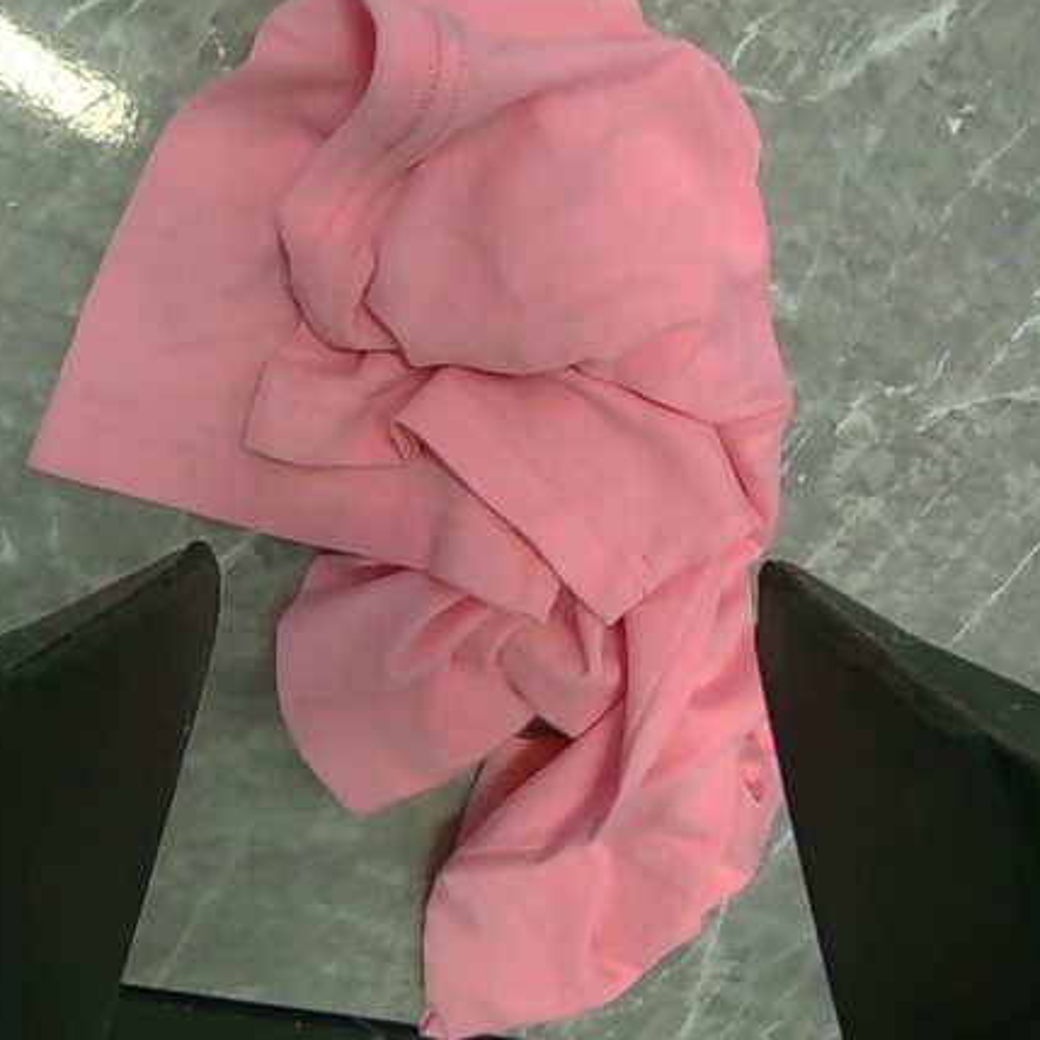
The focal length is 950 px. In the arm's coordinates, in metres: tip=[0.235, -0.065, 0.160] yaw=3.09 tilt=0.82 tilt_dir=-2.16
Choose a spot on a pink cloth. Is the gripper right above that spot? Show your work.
Pink cloth: at (425, 323)
Where the gripper would land: (258, 433)
Gap right in the image ~ 0.043 m
Gap up in the image ~ 0.031 m
Image right, in the arm's axes = (cos(yaw), sin(yaw)) = (cos(3.09), sin(3.09)) = (-0.999, 0.052)
Image up, in the arm's axes = (-sin(yaw), cos(yaw)) = (-0.052, -0.999)
Move = gap right * image right + gap up * image up = 0.043 * (-0.999, 0.052) + 0.031 * (-0.052, -0.999) = (-0.045, -0.029) m
Target = tip + move = (0.235, -0.065) + (-0.045, -0.029) = (0.190, -0.094) m
Length of the move = sqrt((-0.045)**2 + (-0.029)**2) = 0.054 m
Lined up (within 0.02 m)? 0.054 >= 0.02, so no
